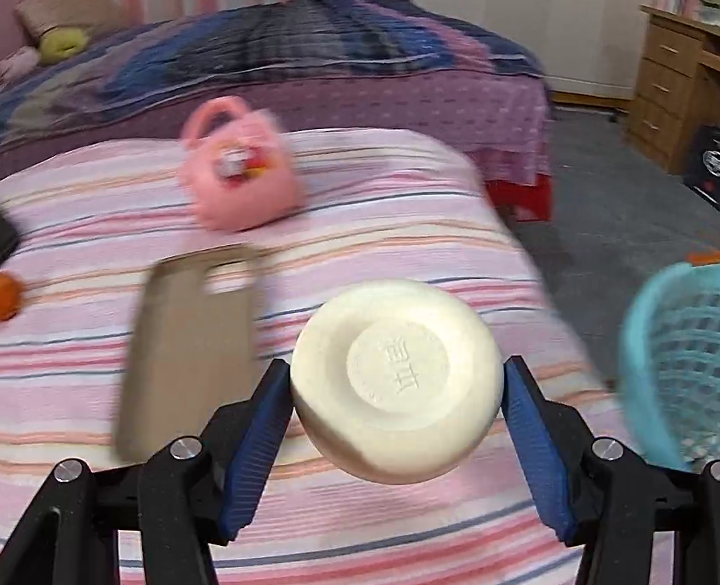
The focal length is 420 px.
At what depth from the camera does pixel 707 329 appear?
10.46 inches

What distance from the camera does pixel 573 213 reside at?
1234 millimetres

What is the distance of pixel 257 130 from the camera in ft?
0.84

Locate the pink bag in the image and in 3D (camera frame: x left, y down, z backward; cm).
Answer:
(240, 167), at (7.7, -7.8, -25.6)

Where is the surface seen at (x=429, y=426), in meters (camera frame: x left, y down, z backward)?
(-0.016, 0.033, -0.099)

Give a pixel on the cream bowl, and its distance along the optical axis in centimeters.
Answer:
(395, 382), 10.6 centimeters

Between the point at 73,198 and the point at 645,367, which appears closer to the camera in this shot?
the point at 645,367

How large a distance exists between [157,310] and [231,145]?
0.11 metres

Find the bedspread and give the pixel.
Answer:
[51, 443]

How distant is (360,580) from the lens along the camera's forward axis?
5.11 inches

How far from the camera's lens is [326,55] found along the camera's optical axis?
755 mm

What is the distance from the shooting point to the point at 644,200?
1318 mm

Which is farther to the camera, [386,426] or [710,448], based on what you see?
[710,448]

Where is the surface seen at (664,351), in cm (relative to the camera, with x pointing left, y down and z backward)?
(-24.6, 5.3, -28.0)

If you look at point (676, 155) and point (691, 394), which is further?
point (676, 155)

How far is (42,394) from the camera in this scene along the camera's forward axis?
7.40 inches

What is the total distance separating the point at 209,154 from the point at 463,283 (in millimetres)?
181

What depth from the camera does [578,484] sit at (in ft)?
0.21

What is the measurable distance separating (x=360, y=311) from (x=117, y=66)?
1.10 meters

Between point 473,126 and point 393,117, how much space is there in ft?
0.57
